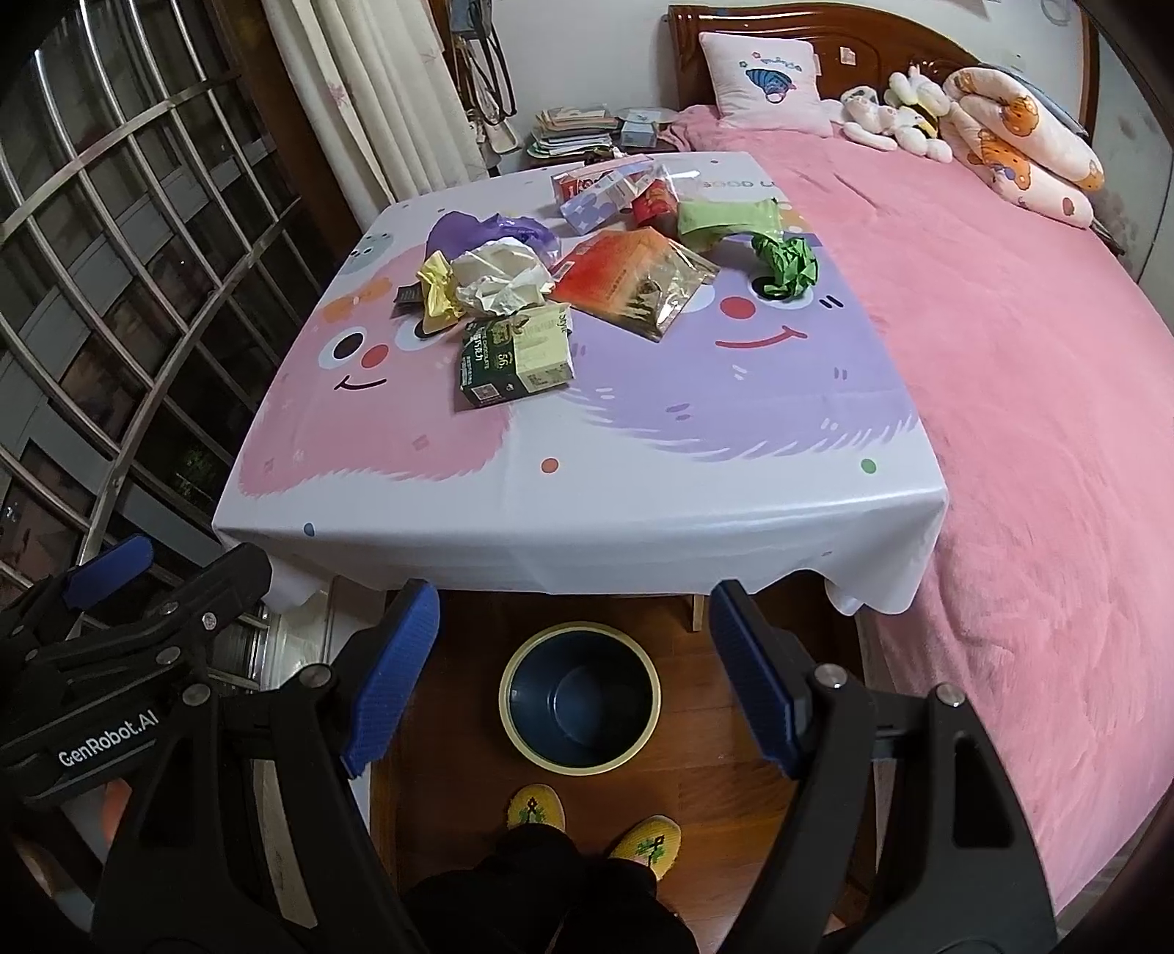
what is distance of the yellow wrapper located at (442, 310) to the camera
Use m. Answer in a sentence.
The z-distance from the camera to the yellow wrapper located at (442, 310) is 0.42 metres.

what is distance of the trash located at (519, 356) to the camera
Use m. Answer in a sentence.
The z-distance from the camera to the trash located at (519, 356) is 0.35 metres.

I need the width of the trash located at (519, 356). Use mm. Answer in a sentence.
The estimated width of the trash located at (519, 356) is 95 millimetres.

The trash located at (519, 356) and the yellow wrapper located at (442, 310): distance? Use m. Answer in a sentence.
The distance from the trash located at (519, 356) to the yellow wrapper located at (442, 310) is 0.13 metres.

